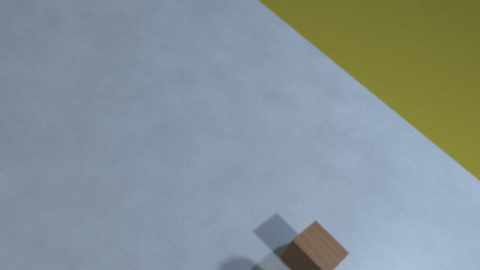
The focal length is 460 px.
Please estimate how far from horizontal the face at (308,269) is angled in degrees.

90

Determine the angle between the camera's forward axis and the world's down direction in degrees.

44

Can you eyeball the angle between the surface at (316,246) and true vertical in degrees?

90

